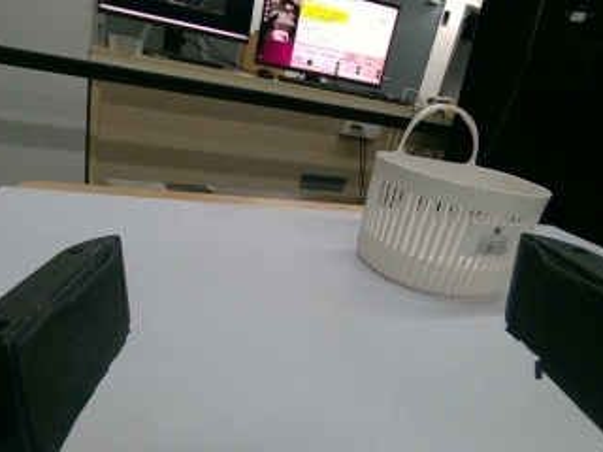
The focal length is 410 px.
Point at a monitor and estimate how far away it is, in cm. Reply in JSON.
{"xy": [325, 38], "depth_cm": 178.8}
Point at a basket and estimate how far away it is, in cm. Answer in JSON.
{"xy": [449, 211], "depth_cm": 32.8}
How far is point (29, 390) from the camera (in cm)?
5.8
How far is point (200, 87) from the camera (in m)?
1.115
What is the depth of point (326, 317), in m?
0.295
